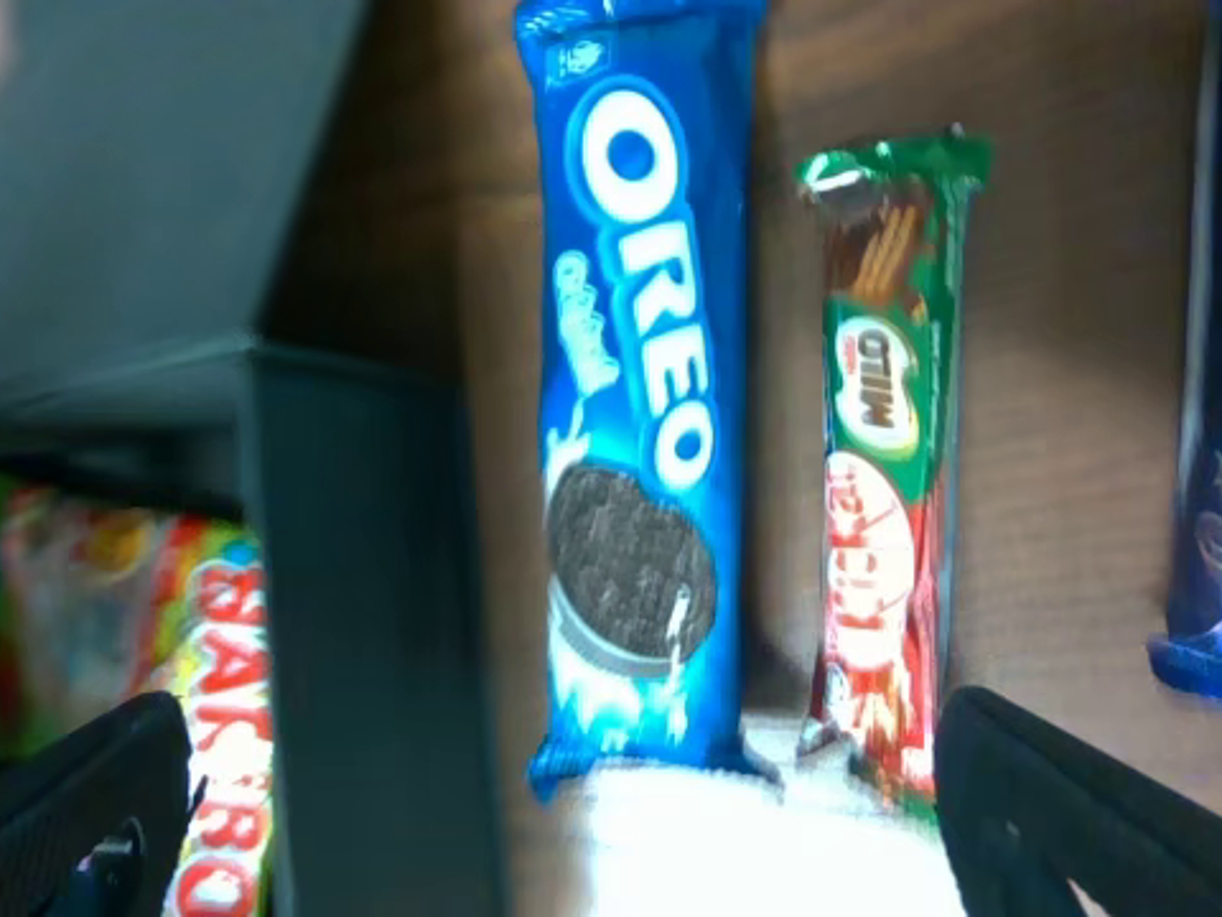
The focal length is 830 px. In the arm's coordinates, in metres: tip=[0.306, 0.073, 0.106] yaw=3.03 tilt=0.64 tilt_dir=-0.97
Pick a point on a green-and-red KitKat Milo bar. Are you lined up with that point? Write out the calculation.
Green-and-red KitKat Milo bar: at (889, 189)
Where the gripper would land, going straight down: (733, 639)
Error right in the picture: about 0.031 m
Error up in the picture: about 0.093 m
Picture right, in the arm's axes = (cos(yaw), sin(yaw)) = (cos(3.03), sin(3.03)) = (-0.994, 0.111)
Picture up, in the arm's axes = (-sin(yaw), cos(yaw)) = (-0.111, -0.994)
Move = error right * picture right + error up * picture up = 0.031 * (-0.994, 0.111) + 0.093 * (-0.111, -0.994) = (-0.041, -0.089) m
Target = tip + move = (0.306, 0.073) + (-0.041, -0.089) = (0.265, -0.016) m
Distance to move = sqrt((-0.041)^2 + (-0.089)^2) = 0.098 m
Lined up (within 0.02 m)? 0.098 >= 0.02, so no
